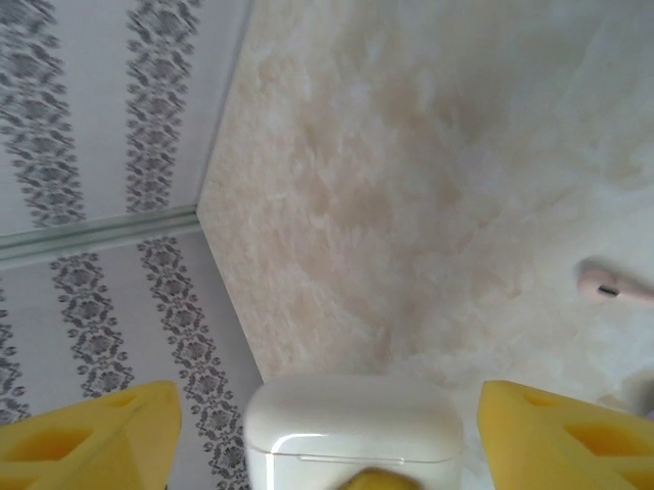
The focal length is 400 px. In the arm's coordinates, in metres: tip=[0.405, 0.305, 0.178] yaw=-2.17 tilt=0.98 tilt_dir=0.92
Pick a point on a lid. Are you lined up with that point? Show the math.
Lid: at (375, 418)
Spot straight below the gripper: (635, 246)
Gap right in the picture ≈ 0.004 m
Gap up in the picture ≈ -0.008 m
Picture right, in the arm's axes = (cos(yaw), sin(yaw)) = (cos(-2.17), sin(-2.17)) = (-0.564, -0.826)
Picture up, in the arm's axes = (-sin(yaw), cos(yaw)) = (0.826, -0.564)
Move = gap right × picture right + gap up × picture up = 0.004 × (-0.564, -0.826) + (-0.008) × (0.826, -0.564) = (-0.009, 0.001) m
Goal = tip + move = (0.405, 0.305) + (-0.009, 0.001) = (0.396, 0.306) m
Distance to move = √((-0.009)² + 0.001²) = 0.009 m
Lined up (within 0.02 m)? 0.009 < 0.02, so yes
